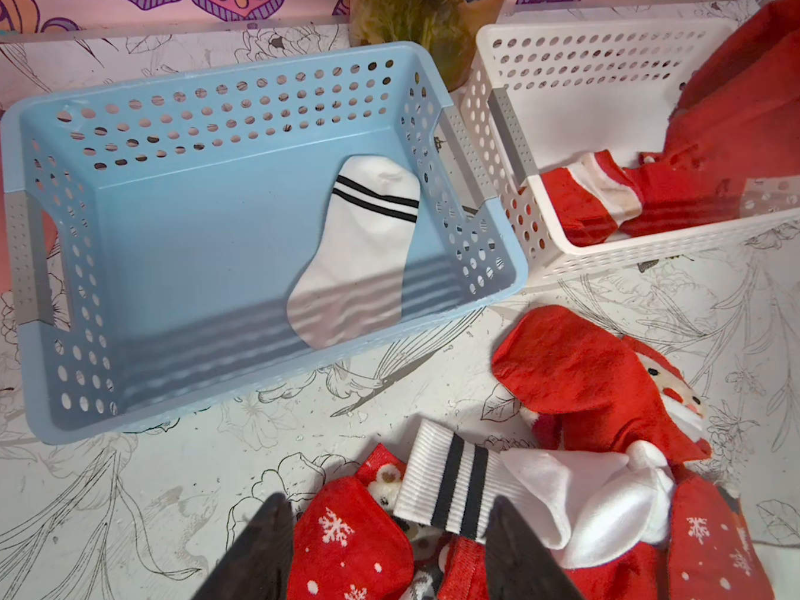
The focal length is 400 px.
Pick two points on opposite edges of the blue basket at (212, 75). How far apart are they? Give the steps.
Real size ≈ 29.5 cm
Edges: (13, 276), (494, 197)
Size in pixels = √((494 − 13)² + (276 − 197)²) = 487 px
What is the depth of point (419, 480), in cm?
26.8
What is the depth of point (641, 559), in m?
0.26
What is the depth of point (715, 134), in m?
0.25
